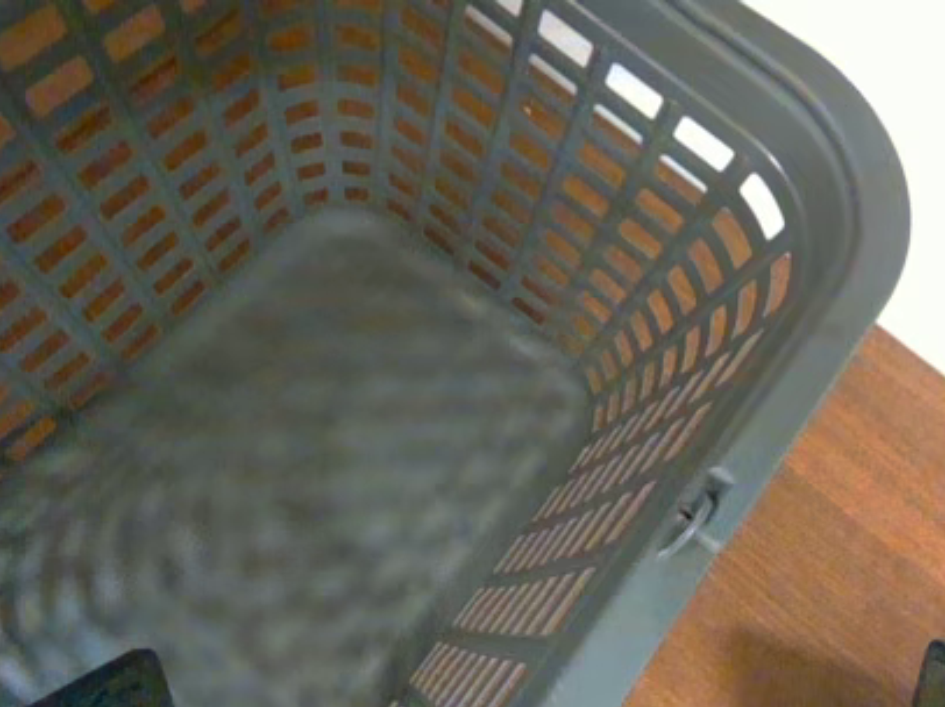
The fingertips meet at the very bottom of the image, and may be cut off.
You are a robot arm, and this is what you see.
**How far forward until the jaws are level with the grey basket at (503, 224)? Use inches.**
About 14.4 in.

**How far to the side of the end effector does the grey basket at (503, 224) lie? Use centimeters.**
Probably 2.6 cm left.

